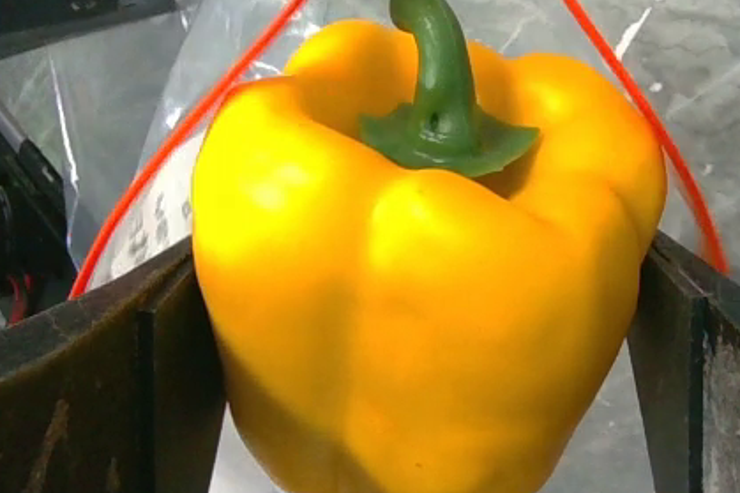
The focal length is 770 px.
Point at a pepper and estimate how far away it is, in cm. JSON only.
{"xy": [424, 223], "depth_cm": 9.7}
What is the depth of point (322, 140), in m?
0.100
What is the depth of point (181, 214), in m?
0.323
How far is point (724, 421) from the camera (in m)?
0.091
